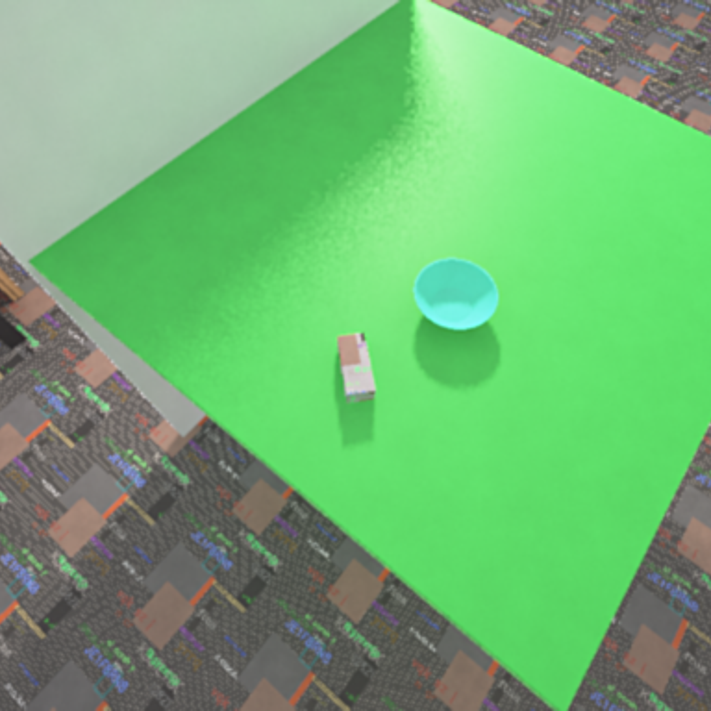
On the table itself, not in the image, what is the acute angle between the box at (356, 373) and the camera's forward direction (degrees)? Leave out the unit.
10
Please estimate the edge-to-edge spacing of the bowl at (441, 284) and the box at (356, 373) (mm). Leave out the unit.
93
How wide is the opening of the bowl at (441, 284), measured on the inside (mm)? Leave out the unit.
127
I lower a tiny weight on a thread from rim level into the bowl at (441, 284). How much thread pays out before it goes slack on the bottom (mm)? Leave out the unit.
35
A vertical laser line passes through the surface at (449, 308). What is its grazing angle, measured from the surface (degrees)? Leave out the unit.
89
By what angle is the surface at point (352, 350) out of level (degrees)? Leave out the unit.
0
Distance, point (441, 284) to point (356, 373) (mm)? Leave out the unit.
223
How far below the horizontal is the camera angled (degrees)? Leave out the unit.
63
